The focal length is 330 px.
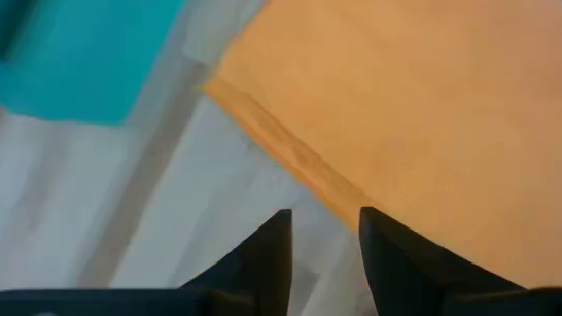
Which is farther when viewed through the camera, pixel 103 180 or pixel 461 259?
pixel 103 180

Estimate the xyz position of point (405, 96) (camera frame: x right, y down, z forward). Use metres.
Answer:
(0.071, -0.036, 0.190)

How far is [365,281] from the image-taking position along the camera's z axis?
7.22 inches

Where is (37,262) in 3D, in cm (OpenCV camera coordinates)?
(-20.2, 8.7, 28.0)

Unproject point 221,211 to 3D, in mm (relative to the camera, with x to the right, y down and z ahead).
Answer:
(-39, 36, 224)

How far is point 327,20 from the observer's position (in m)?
0.218

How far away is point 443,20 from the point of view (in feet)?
0.615

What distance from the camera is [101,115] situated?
0.249 m

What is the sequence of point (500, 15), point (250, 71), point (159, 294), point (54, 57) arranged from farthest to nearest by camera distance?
point (54, 57)
point (250, 71)
point (500, 15)
point (159, 294)

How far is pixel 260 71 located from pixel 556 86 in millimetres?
168

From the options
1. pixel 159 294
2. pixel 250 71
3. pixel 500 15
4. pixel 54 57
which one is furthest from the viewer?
pixel 54 57

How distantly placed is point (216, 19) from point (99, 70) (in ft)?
0.297

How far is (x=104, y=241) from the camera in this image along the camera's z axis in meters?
0.257

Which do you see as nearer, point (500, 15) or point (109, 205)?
point (500, 15)

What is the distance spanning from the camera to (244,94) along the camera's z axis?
0.230 meters

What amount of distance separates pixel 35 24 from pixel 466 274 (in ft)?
1.314

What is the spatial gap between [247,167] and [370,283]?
0.463ft

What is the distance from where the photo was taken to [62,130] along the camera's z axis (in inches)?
11.59

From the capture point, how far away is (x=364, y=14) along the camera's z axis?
0.208 metres

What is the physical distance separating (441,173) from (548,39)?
0.088 meters

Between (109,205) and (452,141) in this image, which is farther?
(109,205)

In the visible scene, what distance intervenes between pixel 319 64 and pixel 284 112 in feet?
0.126

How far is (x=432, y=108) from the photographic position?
18.3 cm
